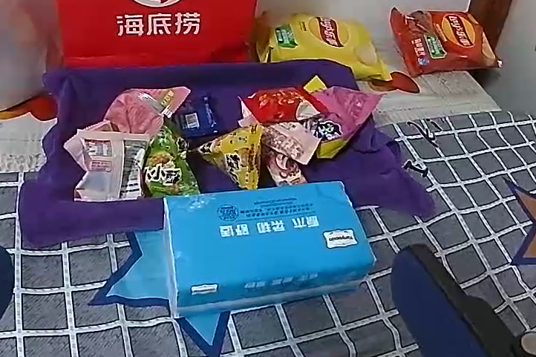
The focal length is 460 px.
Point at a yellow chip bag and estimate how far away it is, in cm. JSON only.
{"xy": [322, 44], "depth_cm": 60.0}
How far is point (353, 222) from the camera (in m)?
0.349
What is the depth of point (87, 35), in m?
0.512
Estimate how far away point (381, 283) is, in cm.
36.5
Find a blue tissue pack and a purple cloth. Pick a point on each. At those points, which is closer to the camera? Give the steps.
Blue tissue pack: pixel (266, 244), depth: about 33.1 cm
Purple cloth: pixel (92, 218), depth: about 37.7 cm
Compare the depths: 33.1 < 37.7
Answer: blue tissue pack
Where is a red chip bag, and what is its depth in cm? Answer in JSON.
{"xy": [445, 40], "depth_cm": 64.6}
